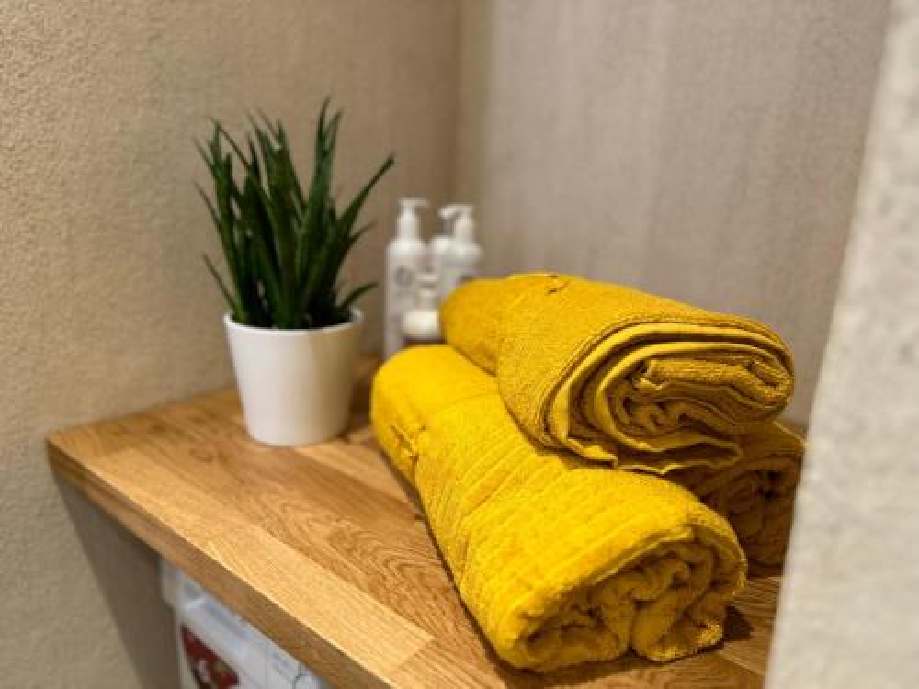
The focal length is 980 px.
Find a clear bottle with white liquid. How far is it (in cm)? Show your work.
Location: (403, 272)
Edges: (388, 357), (414, 199)
Apparent span = √((414 − 388)² + (357 − 199)²) = 160 px
True span ≈ 17.2 cm
Depth = focal length × true span / apparent span = 980 × 17.2 / 160 = 105.3 cm
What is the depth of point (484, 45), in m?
1.153
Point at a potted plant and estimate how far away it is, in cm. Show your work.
Location: (287, 280)
Edges: (265, 118), (302, 441)
Apparent span = √((302 − 265)² + (441 − 118)²) = 325 px
True span ≈ 30.0 cm
Depth = focal length × true span / apparent span = 980 × 30.0 / 325 = 90.5 cm
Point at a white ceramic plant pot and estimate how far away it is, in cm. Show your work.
Location: (294, 379)
Edges: (238, 383), (353, 377)
Apparent span = √((353 − 238)² + (383 − 377)²) = 115 px
True span ≈ 10.8 cm
Depth = focal length × true span / apparent span = 980 × 10.8 / 115 = 92.0 cm
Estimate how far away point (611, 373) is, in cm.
66.7
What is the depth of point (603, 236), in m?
1.070
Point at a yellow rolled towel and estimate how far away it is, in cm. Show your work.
Location: (552, 526)
Edges: (372, 397), (710, 643)
Apparent span = √((710 − 372)² + (643 − 397)²) = 418 px
True span ≈ 28.2 cm
Depth = focal length × true span / apparent span = 980 × 28.2 / 418 = 66.1 cm
